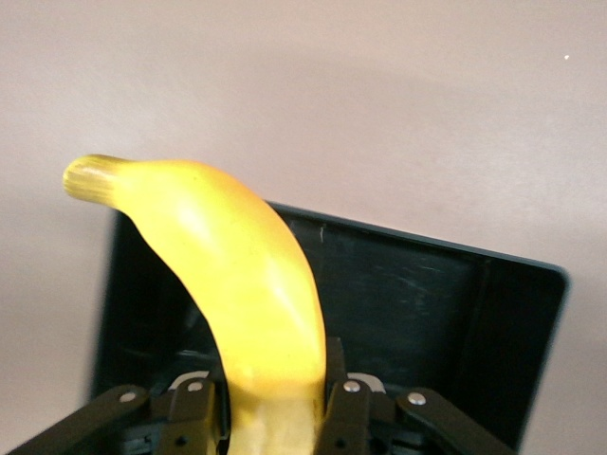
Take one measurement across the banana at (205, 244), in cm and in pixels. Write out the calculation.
Real size ≈ 9.8 cm
Endpoints: (137, 161), (321, 385)
Apparent size = √((321 - 137)² + (385 - 161)²) = 290 px
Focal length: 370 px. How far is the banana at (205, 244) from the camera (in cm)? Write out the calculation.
Depth = focal length × real size / apparent size = 370 × 9.8 / 290 = 12.5 cm
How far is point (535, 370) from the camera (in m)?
0.280
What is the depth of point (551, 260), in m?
0.341
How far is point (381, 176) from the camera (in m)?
0.342
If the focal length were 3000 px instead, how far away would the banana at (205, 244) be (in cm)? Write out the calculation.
Depth = focal length × real size / apparent size = 3000 × 9.8 / 290 = 101.4 cm
